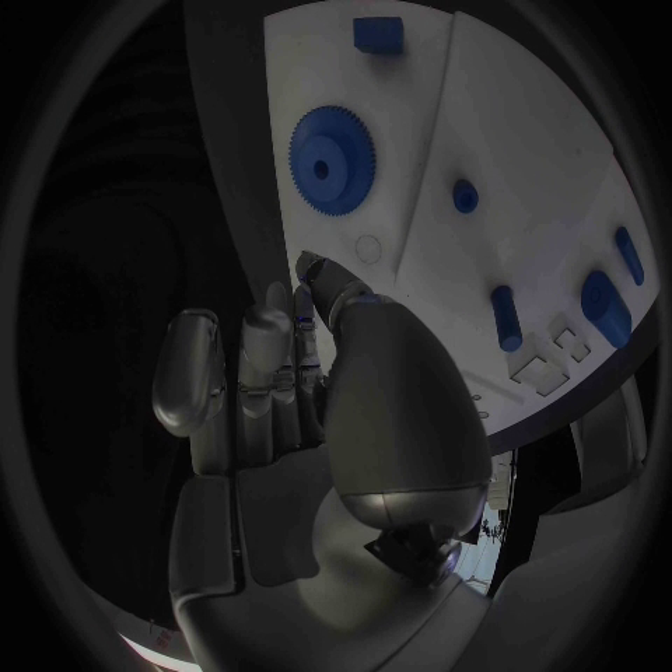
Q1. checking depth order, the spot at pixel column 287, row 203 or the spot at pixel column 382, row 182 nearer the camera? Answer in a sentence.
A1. The spot at pixel column 382, row 182 is nearer.

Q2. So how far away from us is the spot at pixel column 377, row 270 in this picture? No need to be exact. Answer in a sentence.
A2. The spot at pixel column 377, row 270 sits about 16 cm away.

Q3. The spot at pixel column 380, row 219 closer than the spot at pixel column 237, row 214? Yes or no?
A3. Yes

